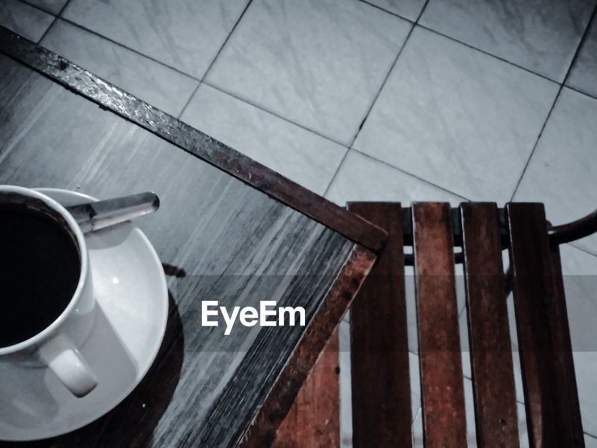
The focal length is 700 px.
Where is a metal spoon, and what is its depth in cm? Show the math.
Pixel: (113, 211)
Opposite edges: (74, 218), (159, 201)
Span in pixels = √((159 − 74)² + (218 − 201)²) = 87 px
Actual span ≈ 5.3 cm
Depth = focal length × actual span / span in pixels = 700 × 5.3 / 87 = 42.6 cm
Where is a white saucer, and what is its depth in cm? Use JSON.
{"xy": [39, 388], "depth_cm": 42.9}
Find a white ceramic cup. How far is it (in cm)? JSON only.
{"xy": [45, 341], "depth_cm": 36.5}
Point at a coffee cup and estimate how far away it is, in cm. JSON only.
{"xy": [2, 282], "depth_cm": 39.5}
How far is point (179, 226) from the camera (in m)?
0.476
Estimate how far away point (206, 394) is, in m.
0.445
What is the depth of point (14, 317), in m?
0.389
